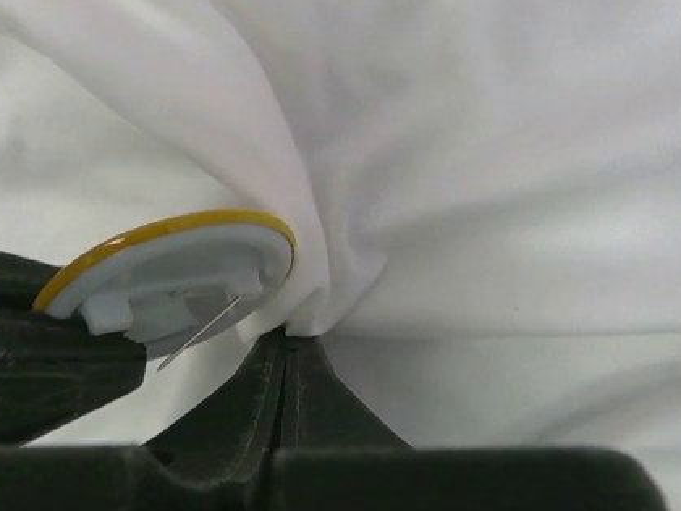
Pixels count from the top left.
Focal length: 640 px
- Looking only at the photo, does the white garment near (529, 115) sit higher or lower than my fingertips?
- higher
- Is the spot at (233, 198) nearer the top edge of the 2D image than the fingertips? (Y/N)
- Y
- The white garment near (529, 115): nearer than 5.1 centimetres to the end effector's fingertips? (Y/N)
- N
